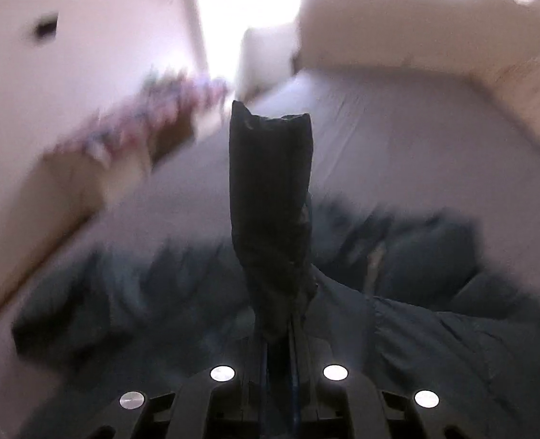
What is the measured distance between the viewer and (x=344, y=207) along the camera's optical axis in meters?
0.464

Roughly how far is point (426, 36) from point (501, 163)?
123.5 cm

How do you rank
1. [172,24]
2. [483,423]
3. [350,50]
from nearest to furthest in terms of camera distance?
[483,423] < [350,50] < [172,24]

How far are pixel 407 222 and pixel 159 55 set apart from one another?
2912 millimetres

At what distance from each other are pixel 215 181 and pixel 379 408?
610 mm

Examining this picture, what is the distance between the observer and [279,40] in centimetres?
330.8

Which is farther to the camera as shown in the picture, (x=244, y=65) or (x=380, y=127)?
(x=244, y=65)

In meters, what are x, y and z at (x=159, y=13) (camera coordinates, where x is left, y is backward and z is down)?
(1.080, -2.305, -2.054)

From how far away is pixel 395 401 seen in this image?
0.065 m

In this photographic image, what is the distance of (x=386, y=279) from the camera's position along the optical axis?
288mm

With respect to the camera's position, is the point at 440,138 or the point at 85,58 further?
the point at 85,58

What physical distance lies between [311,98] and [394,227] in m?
0.880

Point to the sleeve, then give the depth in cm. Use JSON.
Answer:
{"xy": [271, 219], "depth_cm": 9.8}

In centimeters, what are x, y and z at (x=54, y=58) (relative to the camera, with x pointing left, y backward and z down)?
(157.1, -155.1, -122.9)

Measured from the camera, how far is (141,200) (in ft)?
2.068

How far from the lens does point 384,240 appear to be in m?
0.348

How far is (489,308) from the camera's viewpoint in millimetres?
234

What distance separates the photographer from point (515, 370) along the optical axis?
0.175 metres
